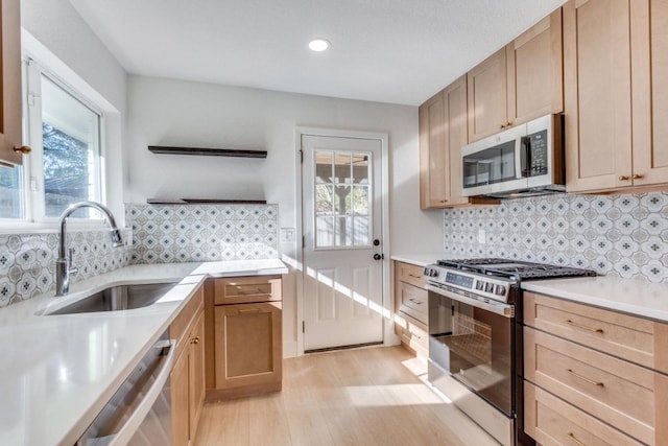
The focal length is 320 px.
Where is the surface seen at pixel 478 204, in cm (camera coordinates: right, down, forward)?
(114, -15, 249)

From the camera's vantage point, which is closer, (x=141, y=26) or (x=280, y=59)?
(x=141, y=26)

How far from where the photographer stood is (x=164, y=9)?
5.71 feet

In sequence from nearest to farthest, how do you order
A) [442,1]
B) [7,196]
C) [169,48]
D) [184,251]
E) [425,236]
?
[7,196], [442,1], [169,48], [184,251], [425,236]

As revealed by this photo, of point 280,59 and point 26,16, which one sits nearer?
point 26,16

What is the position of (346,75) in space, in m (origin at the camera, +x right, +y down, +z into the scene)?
(0.09, -1.16, 2.50)

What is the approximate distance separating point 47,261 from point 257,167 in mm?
1572

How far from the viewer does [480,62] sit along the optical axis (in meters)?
2.31

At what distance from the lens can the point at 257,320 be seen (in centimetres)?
212

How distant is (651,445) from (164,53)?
3.23 m

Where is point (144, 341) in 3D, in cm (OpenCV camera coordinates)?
(-52, 32, 86)

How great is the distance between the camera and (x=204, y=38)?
1994mm

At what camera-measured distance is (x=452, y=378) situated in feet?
6.86

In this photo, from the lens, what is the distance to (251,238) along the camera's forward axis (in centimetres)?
272

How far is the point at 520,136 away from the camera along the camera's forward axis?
6.25 feet

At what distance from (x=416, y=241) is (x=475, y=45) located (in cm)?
173

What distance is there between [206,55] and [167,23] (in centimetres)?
36

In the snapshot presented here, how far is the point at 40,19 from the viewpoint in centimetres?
142

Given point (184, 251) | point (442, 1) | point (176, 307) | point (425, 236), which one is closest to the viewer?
point (176, 307)

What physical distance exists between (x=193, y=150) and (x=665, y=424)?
9.61 feet

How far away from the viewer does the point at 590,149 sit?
161 centimetres

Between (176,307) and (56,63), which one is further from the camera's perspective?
(56,63)

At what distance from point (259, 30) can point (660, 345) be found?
2.41 meters
